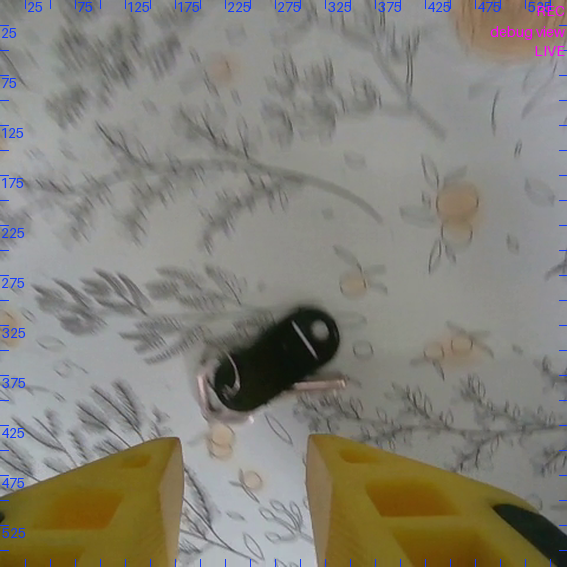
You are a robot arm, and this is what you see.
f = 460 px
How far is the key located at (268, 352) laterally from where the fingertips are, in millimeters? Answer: 9 mm to the right.
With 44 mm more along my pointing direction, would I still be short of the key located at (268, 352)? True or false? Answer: True.
